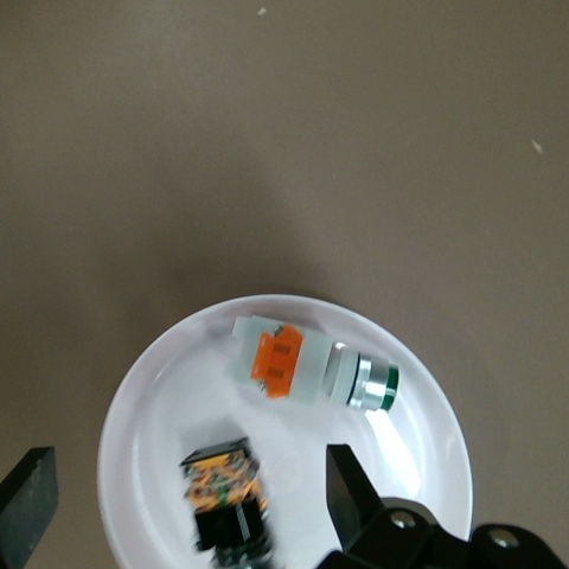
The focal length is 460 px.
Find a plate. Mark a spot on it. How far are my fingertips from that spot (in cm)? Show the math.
Where the fingertips would meet: pixel (190, 453), depth ≈ 16.4 cm
Plate: pixel (177, 403), depth ≈ 25.2 cm
Ahead = object depth - fingertip depth = 25.2 - 16.4 = 8.8 cm
Right of the fingertips ≈ -1.3 cm
Down from the fingertips ≈ 0.5 cm
Straight-line distance = √(ahead² + right² + down²) = √(8.8² + (-1.3)² + 0.5²) = 8.9 cm
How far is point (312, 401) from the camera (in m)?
0.217
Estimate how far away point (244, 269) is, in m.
0.256
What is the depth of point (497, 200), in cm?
23.7
